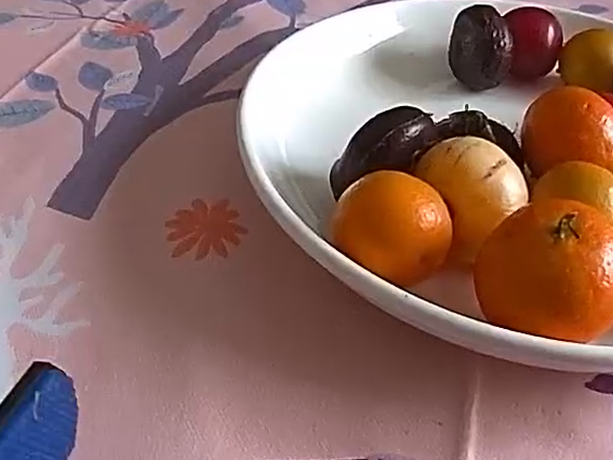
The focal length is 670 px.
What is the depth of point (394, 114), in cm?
22.3
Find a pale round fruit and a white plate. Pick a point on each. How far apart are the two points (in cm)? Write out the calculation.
Pale round fruit: at (476, 179), depth ≈ 20.6 cm
White plate: at (350, 66), depth ≈ 32.1 cm
Difference across the image ≈ 6.8 cm
Depth difference = 32.1 - 20.6 = 11.5 cm
Straight-line distance = sqrt(difference across the image^2 + depth difference^2) = sqrt(6.8^2 + 11.5^2) = 13.4 cm
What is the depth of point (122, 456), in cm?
17.4
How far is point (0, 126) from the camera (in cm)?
30.2
